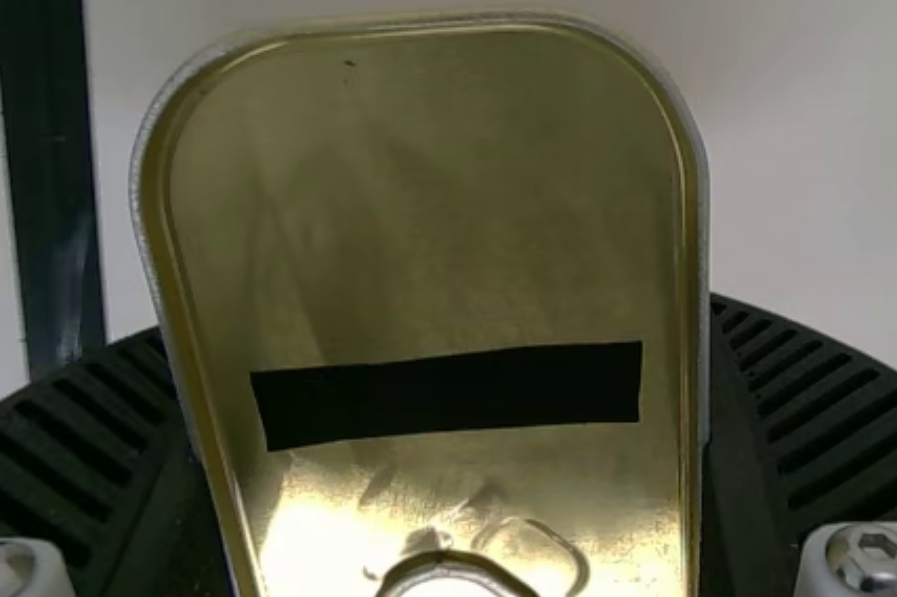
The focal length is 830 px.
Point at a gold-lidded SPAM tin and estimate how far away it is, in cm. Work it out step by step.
Location: (454, 240)
Edges: (179, 390), (706, 390)
Apparent span = 706 − 179 = 527 px
Real span ≈ 5.6 cm
Depth = focal length × real span / apparent span = 830 × 5.6 / 527 = 8.8 cm
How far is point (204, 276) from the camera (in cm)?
8.4
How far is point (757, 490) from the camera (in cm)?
7.9
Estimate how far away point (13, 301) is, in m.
0.18
